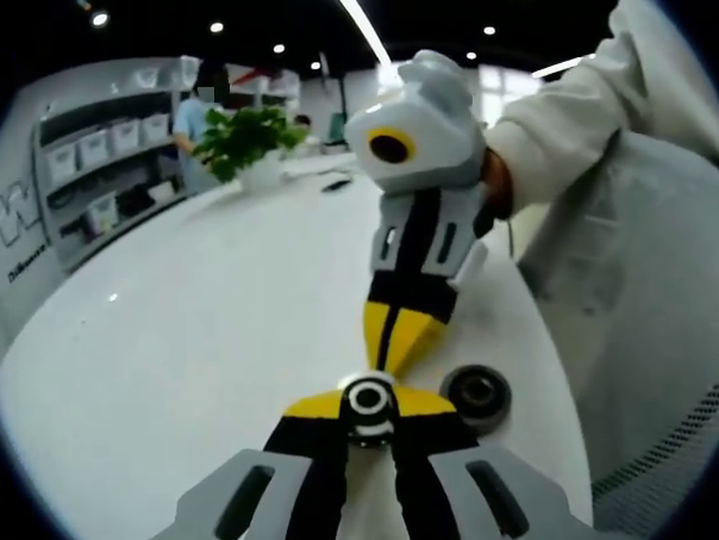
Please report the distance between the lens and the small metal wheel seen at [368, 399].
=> I'd estimate 11.9 centimeters.
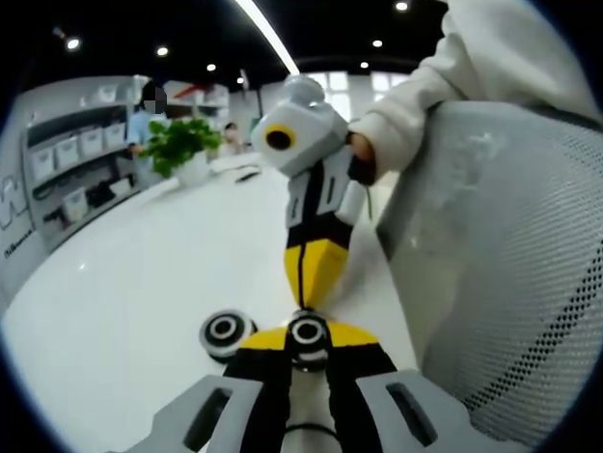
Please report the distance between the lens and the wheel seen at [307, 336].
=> I'd estimate 12.2 centimeters.
